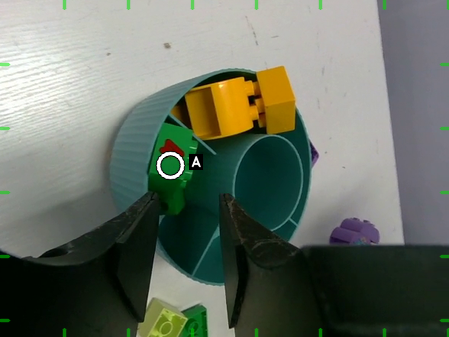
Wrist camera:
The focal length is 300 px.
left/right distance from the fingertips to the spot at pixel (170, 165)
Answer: For the spot at pixel (170, 165): 1.0 cm left.
